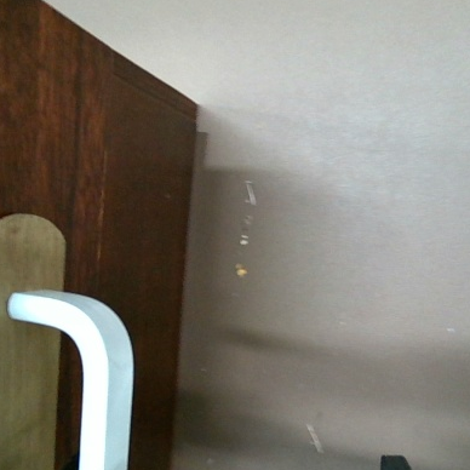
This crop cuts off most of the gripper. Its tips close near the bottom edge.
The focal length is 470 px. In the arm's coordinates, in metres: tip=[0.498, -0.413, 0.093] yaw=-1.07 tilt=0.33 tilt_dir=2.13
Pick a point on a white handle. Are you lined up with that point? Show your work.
White handle: at (102, 405)
Going straight down, the gripper lands at: (314, 379)
Offset right in the image ≈ -0.020 m
Offset up in the image ≈ 0.036 m, ignoring height (the point only appears below the landing spot because of the viewpoint)
Image right, in the arm's axes = (cos(yaw), sin(yaw)) = (cos(-1.07), sin(-1.07)) = (0.480, -0.877)
Image up, in the arm's axes = (-sin(yaw), cos(yaw)) = (0.877, 0.480)
Move = offset right × image right + offset up × image up = -0.020 × (0.480, -0.877) + 0.036 × (0.877, 0.480) = (0.022, 0.035) m
Goal = tip + move = (0.498, -0.413) + (0.022, 0.035) = (0.520, -0.378) m
Length of the move = √(0.022² + 0.035²) = 0.041 m
Lined up (within 0.02 m)? 0.041 ≥ 0.02, so no
